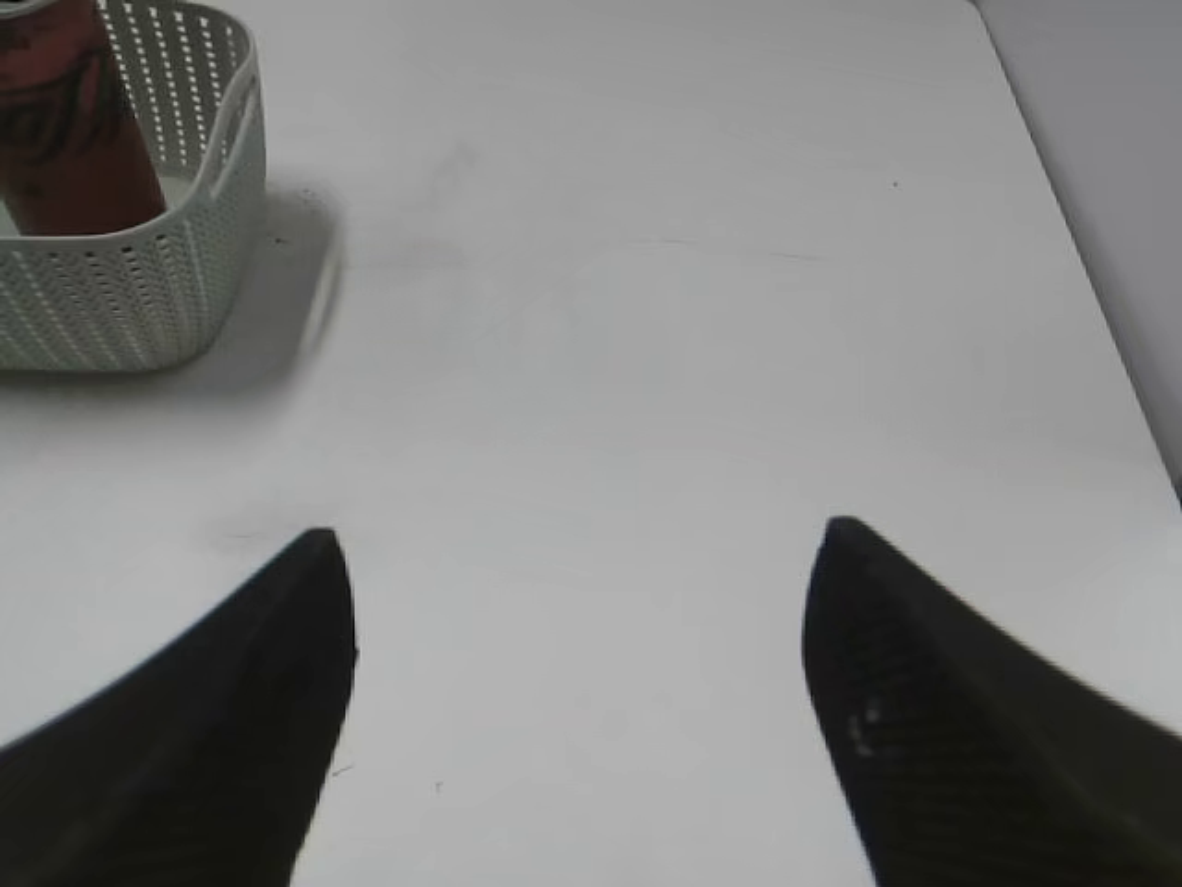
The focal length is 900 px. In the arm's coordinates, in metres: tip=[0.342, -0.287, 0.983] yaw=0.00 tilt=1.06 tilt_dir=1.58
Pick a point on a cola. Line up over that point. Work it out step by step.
Cola: at (74, 111)
Where the gripper would land: (588, 867)
Error right in the picture ~ -0.174 m
Error up in the picture ~ 0.223 m
Picture right, in the arm's axes = (cos(yaw), sin(yaw)) = (cos(0.00), sin(0.00)) = (1.000, 0.000)
Picture up, in the arm's axes = (-sin(yaw), cos(yaw)) = (0.000, 1.000)
Move = error right * picture right + error up * picture up = -0.174 * (1.000, 0.000) + 0.223 * (0.000, 1.000) = (-0.174, 0.223) m
Target = tip + move = (0.342, -0.287) + (-0.174, 0.223) = (0.168, -0.064) m
Distance to move = sqrt((-0.174)**2 + 0.223**2) = 0.283 m
Lined up already (within 0.02 m)? 0.283 >= 0.02, so no
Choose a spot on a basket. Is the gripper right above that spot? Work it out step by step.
Basket: at (130, 278)
Where the gripper would land: (588, 867)
Error right in the picture ~ -0.158 m
Error up in the picture ~ 0.180 m
Picture right, in the arm's axes = (cos(yaw), sin(yaw)) = (cos(0.00), sin(0.00)) = (1.000, 0.000)
Picture up, in the arm's axes = (-sin(yaw), cos(yaw)) = (0.000, 1.000)
Move = error right * picture right + error up * picture up = -0.158 * (1.000, 0.000) + 0.180 * (0.000, 1.000) = (-0.158, 0.180) m
Target = tip + move = (0.342, -0.287) + (-0.158, 0.180) = (0.184, -0.107) m
Distance to move = sqrt((-0.158)**2 + 0.180**2) = 0.240 m
Lined up (within 0.02 m)? 0.240 >= 0.02, so no
